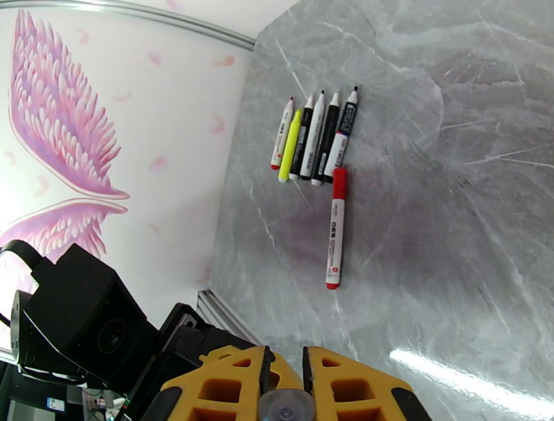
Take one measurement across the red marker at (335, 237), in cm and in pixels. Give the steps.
Physical size ≈ 14.4 cm
Edges: (332, 289), (341, 168)
Size in pixels = √((341 - 332)² + (289 - 168)²) = 121 px
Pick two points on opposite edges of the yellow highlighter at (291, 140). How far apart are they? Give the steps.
Physical size ≈ 12.2 cm
Edges: (282, 182), (298, 109)
Size in pixels = √((298 - 282)² + (182 - 109)²) = 75 px
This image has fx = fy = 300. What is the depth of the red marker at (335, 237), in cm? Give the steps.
Distance from the camera = focal length · physical size / size in pixels = 300 · 14.4 / 121 = 35.7 cm
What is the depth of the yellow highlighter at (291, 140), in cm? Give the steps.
Distance from the camera = focal length · physical size / size in pixels = 300 · 12.2 / 75 = 48.8 cm
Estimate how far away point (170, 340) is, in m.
0.151
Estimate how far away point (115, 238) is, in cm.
64.8
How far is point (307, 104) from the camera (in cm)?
43.4
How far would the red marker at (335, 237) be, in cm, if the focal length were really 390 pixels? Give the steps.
Distance from the camera = focal length · physical size / size in pixels = 390 · 14.4 / 121 = 46.4 cm
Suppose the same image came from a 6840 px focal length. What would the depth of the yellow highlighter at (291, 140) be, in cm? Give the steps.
Distance from the camera = focal length · physical size / size in pixels = 6840 · 12.2 / 75 = 1112.6 cm
